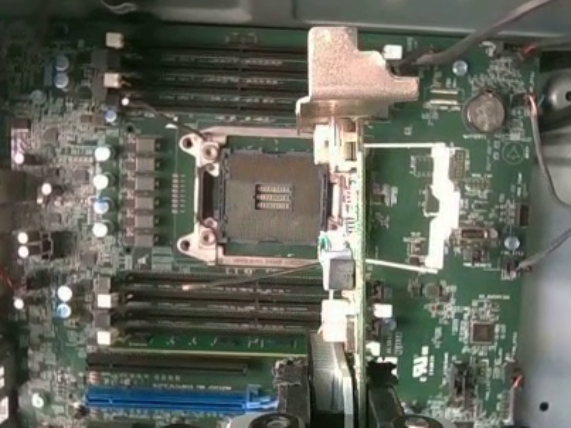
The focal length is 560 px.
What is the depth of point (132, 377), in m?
0.31
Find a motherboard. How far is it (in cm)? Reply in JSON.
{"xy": [200, 243], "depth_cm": 30.6}
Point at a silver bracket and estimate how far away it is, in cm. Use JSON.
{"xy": [352, 82], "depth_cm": 12.4}
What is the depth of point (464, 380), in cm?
31.5
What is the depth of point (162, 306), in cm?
30.8
